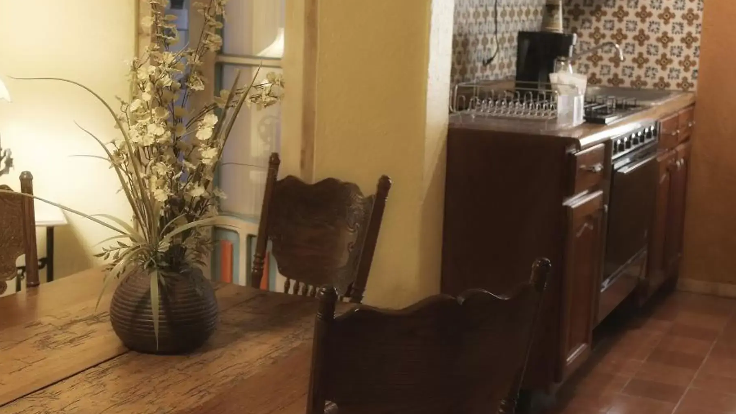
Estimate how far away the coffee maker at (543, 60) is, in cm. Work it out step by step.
Edges: (516, 52), (572, 52)
True span ≈ 25.0 cm
Apparent span = 572 − 516 = 56 px
Focal length ≈ 1140 px
Depth = focal length × true span ÷ apparent span = 1140 × 25.0 ÷ 56 = 508.9 cm
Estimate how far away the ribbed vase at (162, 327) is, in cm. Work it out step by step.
Edges: (109, 310), (218, 310)
True span ≈ 22.6 cm
Apparent span = 218 − 109 = 109 px
Depth = focal length × true span ÷ apparent span = 1140 × 22.6 ÷ 109 = 236.4 cm
